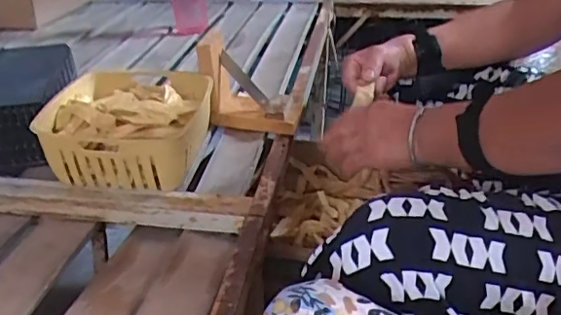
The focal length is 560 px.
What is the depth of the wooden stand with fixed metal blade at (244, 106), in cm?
74.5
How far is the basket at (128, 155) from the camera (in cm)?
69.5
